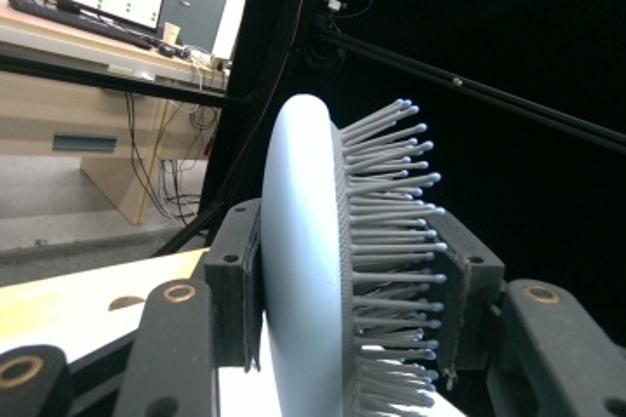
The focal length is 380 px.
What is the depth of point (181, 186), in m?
1.892
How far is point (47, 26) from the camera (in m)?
1.130
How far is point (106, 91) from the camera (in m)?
1.300
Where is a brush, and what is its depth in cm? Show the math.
Position in the image: (350, 242)
Edge pixels: (263, 256), (433, 256)
Size in pixels = 433 - 263 = 170 px
Actual size ~ 3.9 cm
Distance from the camera = focal length * actual size / size in pixels = 380 * 3.9 / 170 = 8.7 cm
